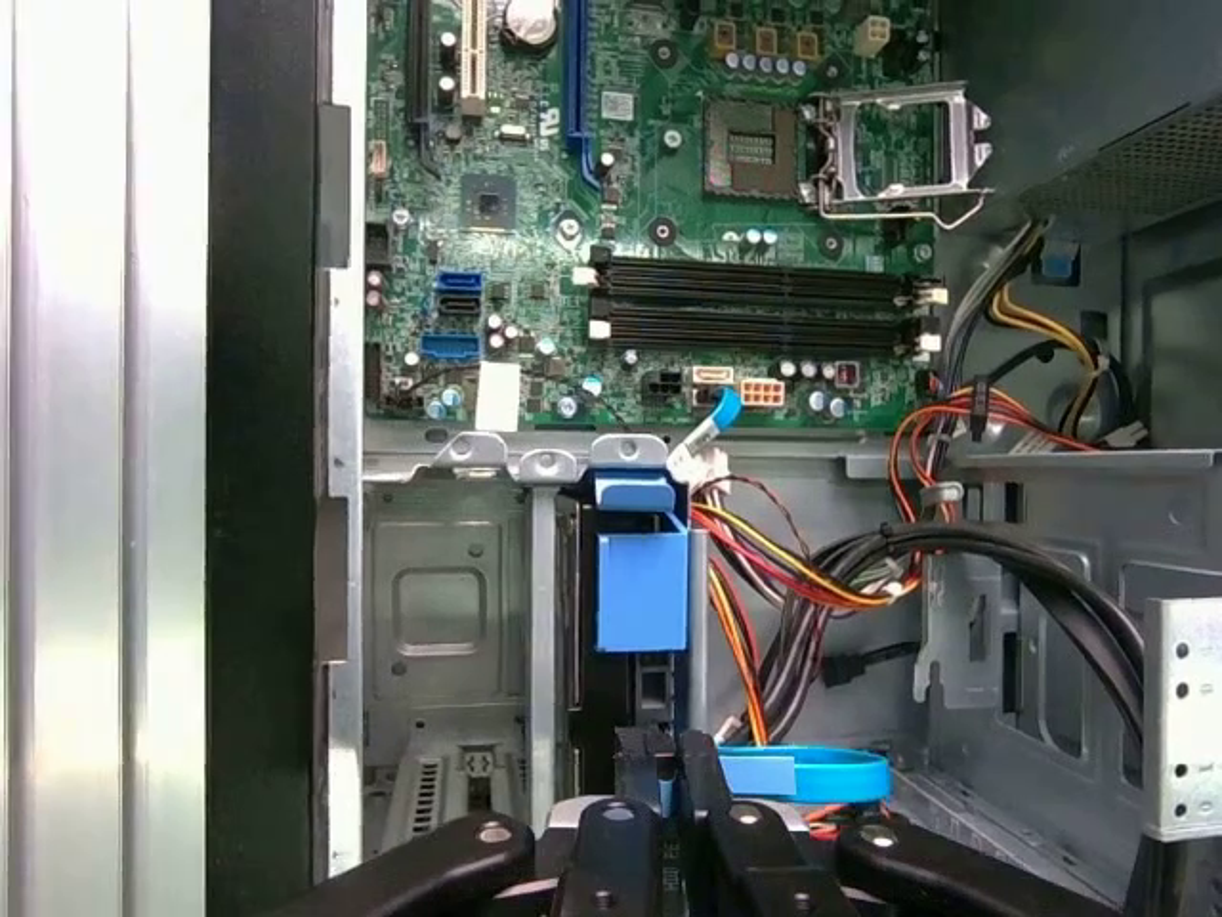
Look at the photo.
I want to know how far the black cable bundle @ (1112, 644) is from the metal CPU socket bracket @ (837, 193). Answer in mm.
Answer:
About 207 millimeters.
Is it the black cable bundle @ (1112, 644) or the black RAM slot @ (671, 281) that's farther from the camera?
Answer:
The farther one is the black RAM slot.
